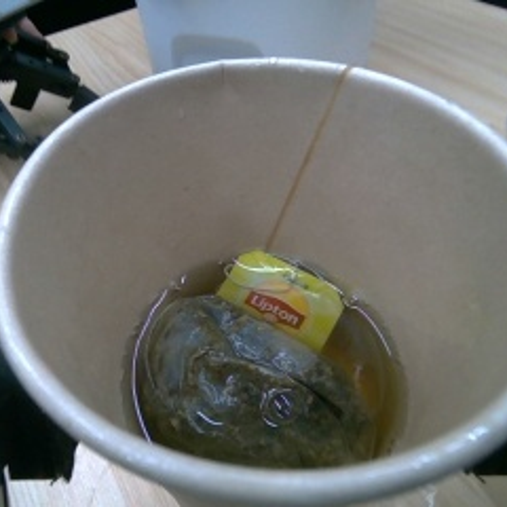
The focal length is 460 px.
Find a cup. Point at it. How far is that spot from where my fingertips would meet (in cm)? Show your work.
Where the fingertips would meet: pixel (242, 280), depth ≈ 11.2 cm
Cup: pixel (199, 30), depth ≈ 31.2 cm
Forward = object depth − fingertip depth = 31.2 − 11.2 = 20.0 cm
Right of the fingertips ≈ -1.3 cm
Down from the fingertips ≈ -15.8 cm
Total distance = √(forward² + right² + down²) = √(20.0² + (-1.3)² + (-15.8)²) = 25.5 cm
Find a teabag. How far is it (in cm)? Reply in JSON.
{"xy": [246, 402], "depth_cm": 10.0}
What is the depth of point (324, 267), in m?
0.15
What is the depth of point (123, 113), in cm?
9.5
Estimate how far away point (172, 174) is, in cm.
12.1
